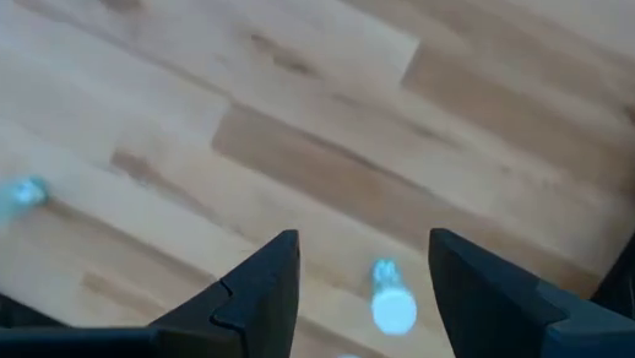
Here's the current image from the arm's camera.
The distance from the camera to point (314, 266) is 11.9 in.
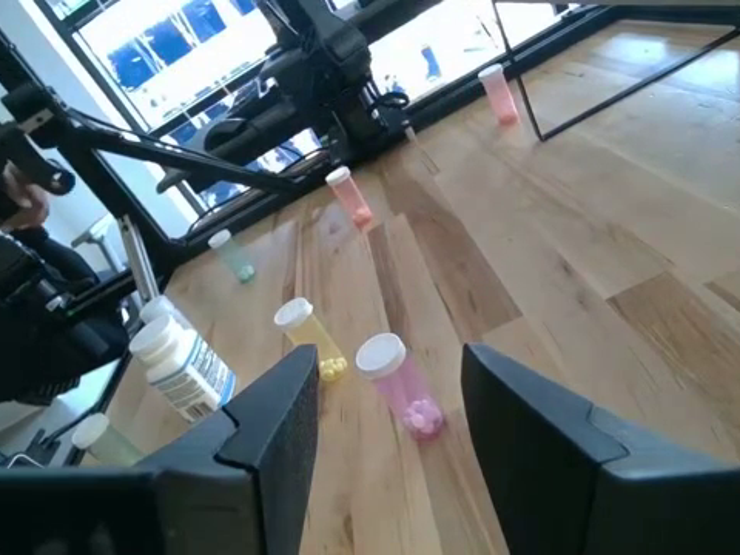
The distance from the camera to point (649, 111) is 17.6 in.
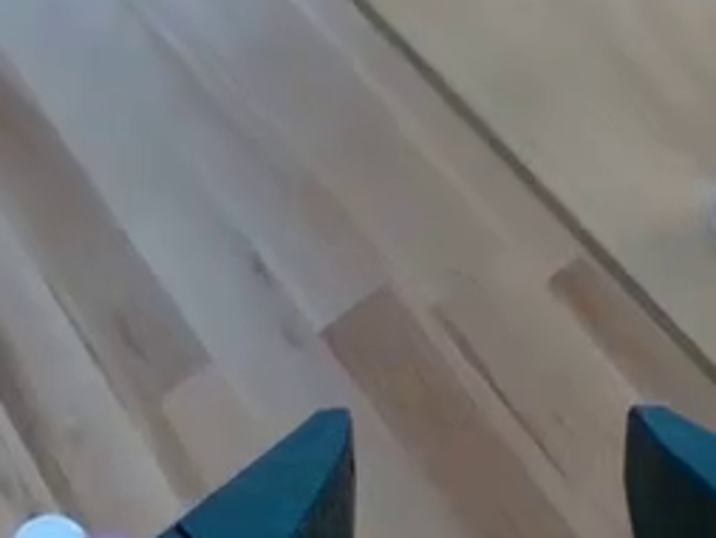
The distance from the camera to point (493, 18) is 10.8 in.
